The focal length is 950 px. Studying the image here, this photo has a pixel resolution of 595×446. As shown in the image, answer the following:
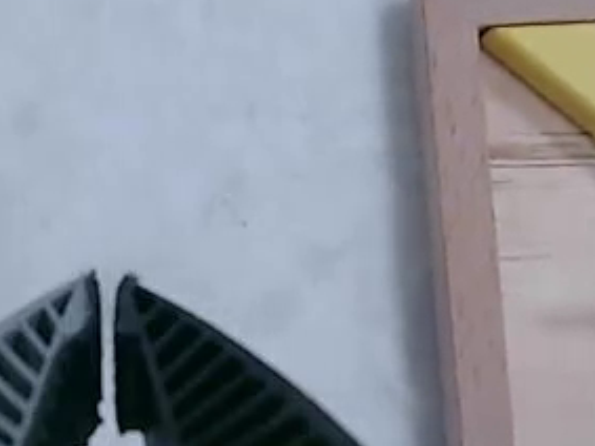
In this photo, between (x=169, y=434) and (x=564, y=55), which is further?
(x=564, y=55)

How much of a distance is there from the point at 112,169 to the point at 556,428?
9.0 cm

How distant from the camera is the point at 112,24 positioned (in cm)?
17.4

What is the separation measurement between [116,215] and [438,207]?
5.7cm

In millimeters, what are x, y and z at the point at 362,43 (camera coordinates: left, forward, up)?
(-12, 181, 34)

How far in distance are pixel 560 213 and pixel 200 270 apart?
6.5 cm

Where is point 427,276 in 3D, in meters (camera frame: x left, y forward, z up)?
(-0.023, 0.180, -0.009)

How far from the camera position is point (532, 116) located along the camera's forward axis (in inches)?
7.17

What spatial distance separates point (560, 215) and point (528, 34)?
1.29 inches

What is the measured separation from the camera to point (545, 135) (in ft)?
0.599

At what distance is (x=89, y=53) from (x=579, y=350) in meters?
0.102

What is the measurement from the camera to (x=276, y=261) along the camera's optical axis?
6.95 inches

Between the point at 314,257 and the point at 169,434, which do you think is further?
the point at 314,257

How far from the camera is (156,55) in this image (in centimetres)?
17.5

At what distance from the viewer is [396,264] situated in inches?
7.08

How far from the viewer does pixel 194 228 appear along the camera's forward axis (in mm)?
174

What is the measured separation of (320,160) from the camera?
17.9 centimetres

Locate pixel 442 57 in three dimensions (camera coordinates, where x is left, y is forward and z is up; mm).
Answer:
(-26, 177, 30)

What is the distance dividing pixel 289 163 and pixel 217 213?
0.016 m

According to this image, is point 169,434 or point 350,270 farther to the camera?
point 350,270

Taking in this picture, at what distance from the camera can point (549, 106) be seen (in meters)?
0.182
